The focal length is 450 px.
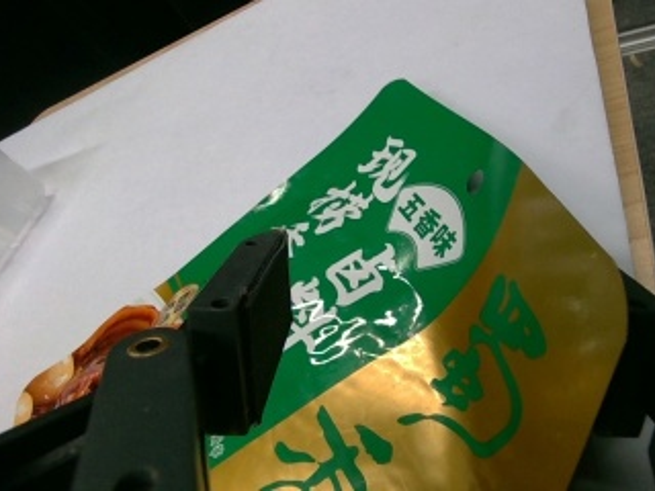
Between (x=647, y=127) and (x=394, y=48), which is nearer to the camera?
(x=394, y=48)

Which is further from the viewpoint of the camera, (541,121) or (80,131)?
(80,131)

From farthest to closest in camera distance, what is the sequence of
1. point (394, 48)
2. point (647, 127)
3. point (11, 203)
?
point (647, 127), point (11, 203), point (394, 48)

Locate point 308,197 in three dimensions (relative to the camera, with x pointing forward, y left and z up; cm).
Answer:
(18.4, 0.7, 2.0)

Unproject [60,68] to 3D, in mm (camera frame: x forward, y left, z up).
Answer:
(1449, 822, 549)

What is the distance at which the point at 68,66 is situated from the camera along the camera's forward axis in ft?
4.798

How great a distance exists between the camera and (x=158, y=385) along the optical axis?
62 millimetres

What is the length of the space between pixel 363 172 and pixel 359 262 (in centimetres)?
4.2

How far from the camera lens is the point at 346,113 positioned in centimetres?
22.4

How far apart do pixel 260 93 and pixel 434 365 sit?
9.01 inches

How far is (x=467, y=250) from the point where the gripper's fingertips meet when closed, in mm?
28

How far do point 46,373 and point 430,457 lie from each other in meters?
0.194

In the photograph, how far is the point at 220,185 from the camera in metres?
0.252

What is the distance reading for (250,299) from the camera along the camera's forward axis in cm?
7.7

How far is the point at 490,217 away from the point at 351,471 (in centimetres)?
7.9

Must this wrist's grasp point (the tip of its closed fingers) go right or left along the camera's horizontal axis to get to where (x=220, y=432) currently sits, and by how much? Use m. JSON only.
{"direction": "left", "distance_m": 0.037}

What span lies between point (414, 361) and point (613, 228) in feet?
0.218

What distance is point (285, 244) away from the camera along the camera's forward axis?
0.097 metres

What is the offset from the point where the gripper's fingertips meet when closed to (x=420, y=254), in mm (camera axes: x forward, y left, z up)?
(25, -10, 4)

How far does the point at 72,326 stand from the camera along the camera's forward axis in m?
0.253

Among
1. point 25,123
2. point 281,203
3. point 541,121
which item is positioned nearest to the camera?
point 541,121

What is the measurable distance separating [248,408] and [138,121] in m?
0.369

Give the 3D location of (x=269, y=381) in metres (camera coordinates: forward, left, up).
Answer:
(0.086, 0.011, -0.026)

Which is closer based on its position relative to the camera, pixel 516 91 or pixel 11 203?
pixel 516 91

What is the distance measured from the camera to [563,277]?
0.272 feet

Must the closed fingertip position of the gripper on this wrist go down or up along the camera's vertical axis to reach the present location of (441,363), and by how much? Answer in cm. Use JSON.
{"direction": "down", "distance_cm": 2.5}

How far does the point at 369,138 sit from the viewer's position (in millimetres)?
181
